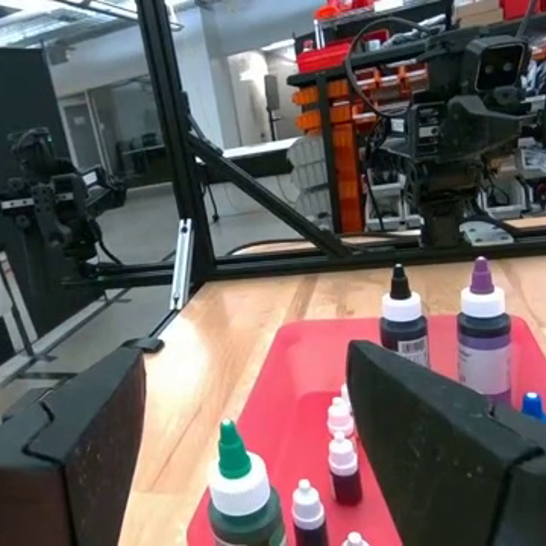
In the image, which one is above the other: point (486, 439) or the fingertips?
the fingertips
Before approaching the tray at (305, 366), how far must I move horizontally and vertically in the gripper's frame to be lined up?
8.1 centimeters right and 17.3 centimeters down
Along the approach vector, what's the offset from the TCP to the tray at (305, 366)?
~28.4 centimeters
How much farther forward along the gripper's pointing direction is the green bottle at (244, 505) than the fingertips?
~8.0 centimeters
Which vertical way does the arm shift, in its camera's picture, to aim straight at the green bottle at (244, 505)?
down
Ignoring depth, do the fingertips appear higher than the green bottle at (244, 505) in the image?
yes
